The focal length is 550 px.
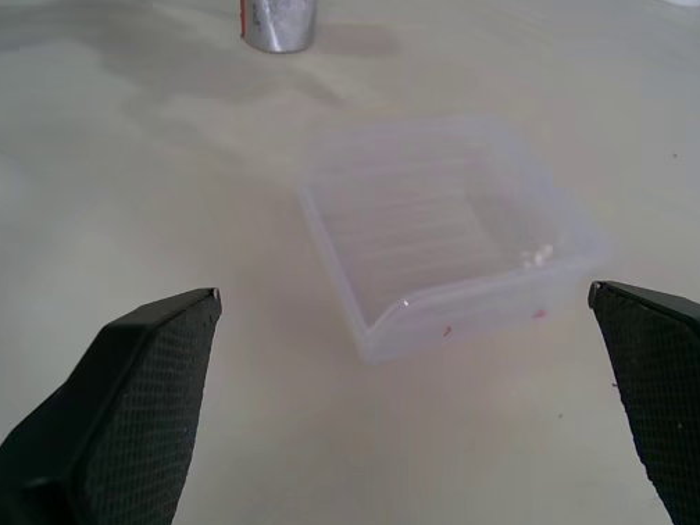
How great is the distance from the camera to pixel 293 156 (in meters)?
0.30

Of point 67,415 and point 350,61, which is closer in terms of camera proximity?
point 67,415

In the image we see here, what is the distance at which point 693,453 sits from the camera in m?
0.07

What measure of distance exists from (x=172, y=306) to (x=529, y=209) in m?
0.24

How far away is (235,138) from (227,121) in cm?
1.8

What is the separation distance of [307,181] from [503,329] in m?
0.13

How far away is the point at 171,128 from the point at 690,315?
0.29 meters

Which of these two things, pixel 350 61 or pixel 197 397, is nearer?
pixel 197 397

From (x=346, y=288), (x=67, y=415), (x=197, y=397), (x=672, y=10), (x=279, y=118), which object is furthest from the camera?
(x=672, y=10)

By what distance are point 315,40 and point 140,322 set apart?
361 mm

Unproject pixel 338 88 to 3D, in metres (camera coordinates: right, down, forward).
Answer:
(-0.008, -0.114, 0.356)

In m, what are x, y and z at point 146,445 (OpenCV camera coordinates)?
(-0.026, 0.023, 0.070)

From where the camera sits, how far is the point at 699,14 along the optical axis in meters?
0.53

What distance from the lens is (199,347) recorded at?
93 mm

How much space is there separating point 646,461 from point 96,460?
0.251 ft

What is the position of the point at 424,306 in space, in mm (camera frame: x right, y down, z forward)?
(31, 18, 228)

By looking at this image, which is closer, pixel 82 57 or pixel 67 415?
pixel 67 415

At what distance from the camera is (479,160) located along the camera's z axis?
12.48 inches

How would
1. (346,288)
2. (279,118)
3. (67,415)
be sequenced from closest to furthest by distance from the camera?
(67,415) → (346,288) → (279,118)

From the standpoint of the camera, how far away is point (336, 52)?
388 mm

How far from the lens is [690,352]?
72mm

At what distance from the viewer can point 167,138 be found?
301 mm

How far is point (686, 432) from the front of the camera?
7.2 centimetres
